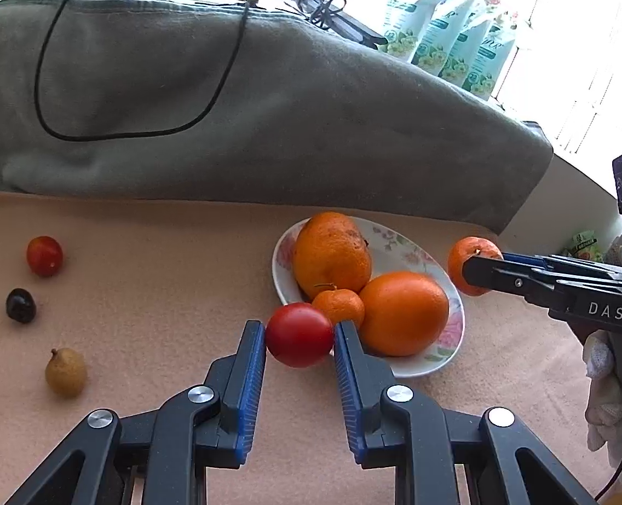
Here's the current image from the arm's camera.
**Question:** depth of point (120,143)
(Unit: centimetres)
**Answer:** Approx. 24.2cm

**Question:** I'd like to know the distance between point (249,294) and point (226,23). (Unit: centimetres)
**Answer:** Approx. 22.1cm

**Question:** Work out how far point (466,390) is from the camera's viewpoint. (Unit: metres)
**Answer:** Approx. 0.253m

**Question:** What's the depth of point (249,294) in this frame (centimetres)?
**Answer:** Approx. 26.5cm

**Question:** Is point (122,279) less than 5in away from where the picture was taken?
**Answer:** No

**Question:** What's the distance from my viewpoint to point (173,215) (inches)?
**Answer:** Approx. 11.6in

